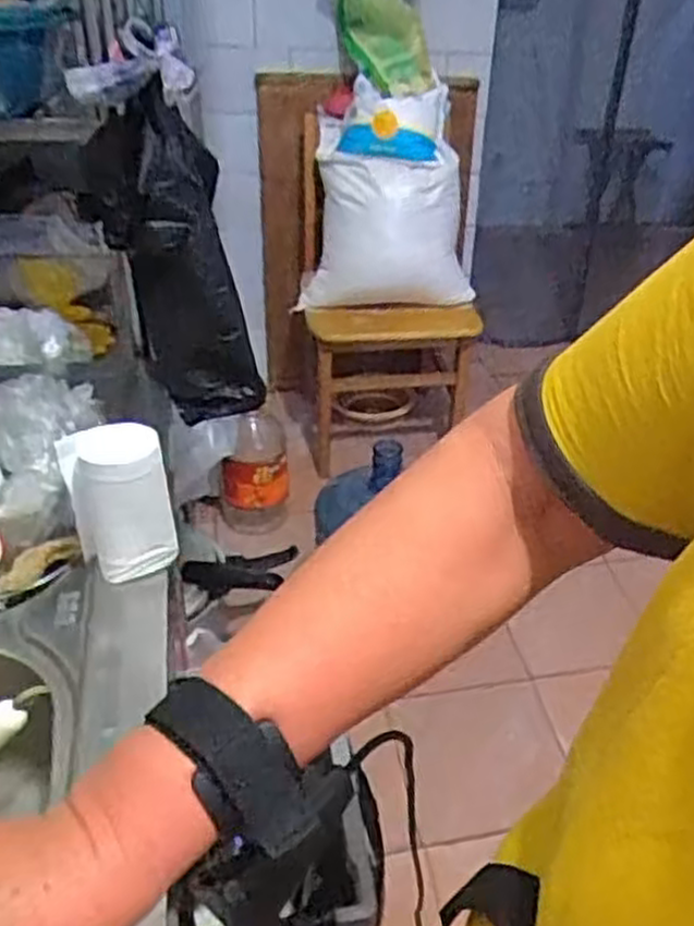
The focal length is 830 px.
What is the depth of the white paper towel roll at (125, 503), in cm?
70.1
